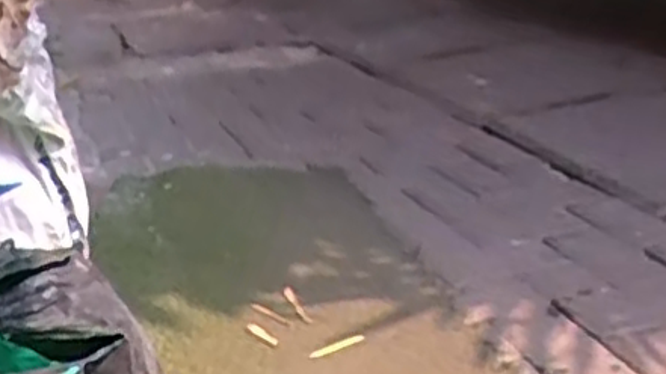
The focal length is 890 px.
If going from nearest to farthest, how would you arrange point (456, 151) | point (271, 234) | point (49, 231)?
point (49, 231), point (271, 234), point (456, 151)

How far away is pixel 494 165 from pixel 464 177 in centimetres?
10.3

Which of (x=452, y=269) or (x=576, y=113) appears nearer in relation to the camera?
(x=452, y=269)

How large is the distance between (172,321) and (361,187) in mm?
752

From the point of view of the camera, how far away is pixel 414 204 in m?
1.874

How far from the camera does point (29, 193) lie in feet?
3.188

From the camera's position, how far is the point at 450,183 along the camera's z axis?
6.667ft

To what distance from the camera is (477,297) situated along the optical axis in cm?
144.2

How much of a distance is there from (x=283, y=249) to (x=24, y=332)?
784 millimetres

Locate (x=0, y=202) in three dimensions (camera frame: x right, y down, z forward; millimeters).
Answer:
(-362, 17, 956)

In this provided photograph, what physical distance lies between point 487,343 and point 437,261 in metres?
0.310

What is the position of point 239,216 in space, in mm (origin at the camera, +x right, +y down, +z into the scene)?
(-177, 56, 1683)

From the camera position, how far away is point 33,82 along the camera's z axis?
0.960 meters

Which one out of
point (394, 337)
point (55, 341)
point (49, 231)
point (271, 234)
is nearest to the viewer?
point (55, 341)

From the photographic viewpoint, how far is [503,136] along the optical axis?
2396mm

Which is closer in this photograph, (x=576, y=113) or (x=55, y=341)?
(x=55, y=341)

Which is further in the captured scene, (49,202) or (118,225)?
(118,225)

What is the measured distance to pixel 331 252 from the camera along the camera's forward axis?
1.530 metres

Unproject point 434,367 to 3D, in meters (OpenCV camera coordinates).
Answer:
(0.130, 0.232, 1.164)

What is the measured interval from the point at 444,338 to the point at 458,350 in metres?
0.038

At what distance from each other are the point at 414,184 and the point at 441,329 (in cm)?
73.8

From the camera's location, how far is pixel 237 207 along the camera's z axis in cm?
172.7

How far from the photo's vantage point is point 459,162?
219.4cm
